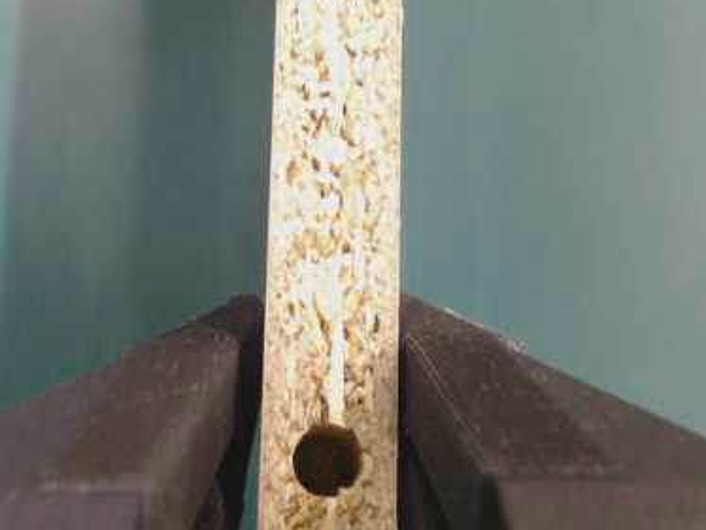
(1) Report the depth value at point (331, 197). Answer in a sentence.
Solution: The estimated depth of point (331, 197) from the camera is 0.153 meters.
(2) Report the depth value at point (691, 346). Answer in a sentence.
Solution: The estimated depth of point (691, 346) from the camera is 0.185 meters.
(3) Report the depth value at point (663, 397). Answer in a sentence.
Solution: The estimated depth of point (663, 397) from the camera is 0.182 meters.
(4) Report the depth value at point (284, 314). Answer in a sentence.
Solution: The estimated depth of point (284, 314) from the camera is 0.150 meters.
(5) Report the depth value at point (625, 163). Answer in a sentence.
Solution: The estimated depth of point (625, 163) from the camera is 0.191 meters.
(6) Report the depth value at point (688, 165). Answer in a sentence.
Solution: The estimated depth of point (688, 165) from the camera is 0.192 meters.
